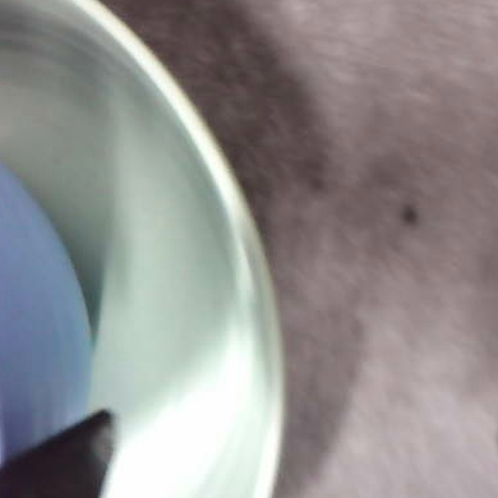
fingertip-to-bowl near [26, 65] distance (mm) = 127
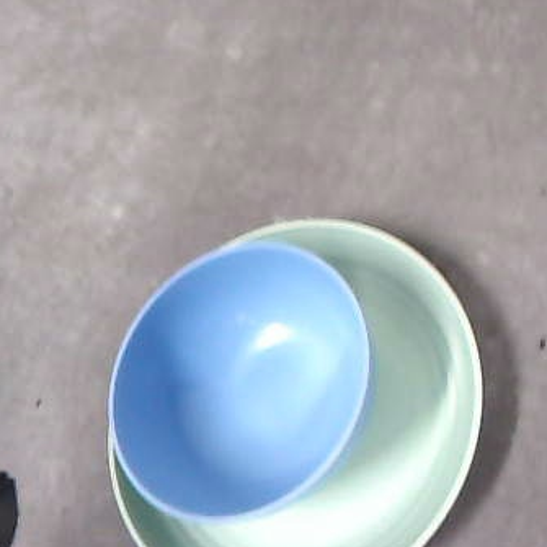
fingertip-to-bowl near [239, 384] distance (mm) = 274
